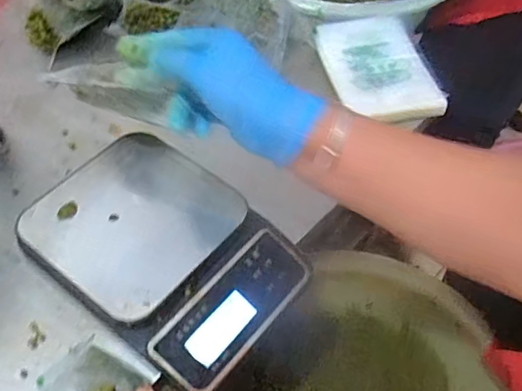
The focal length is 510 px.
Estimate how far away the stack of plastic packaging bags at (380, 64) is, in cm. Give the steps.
Endpoints: (316, 28), (444, 113)
True size ≈ 17.6 cm
Apparent size = √((444 − 316)² + (113 − 28)²) = 154 px
Depth = focal length × true size ÷ apparent size = 510 × 17.6 ÷ 154 = 58.3 cm
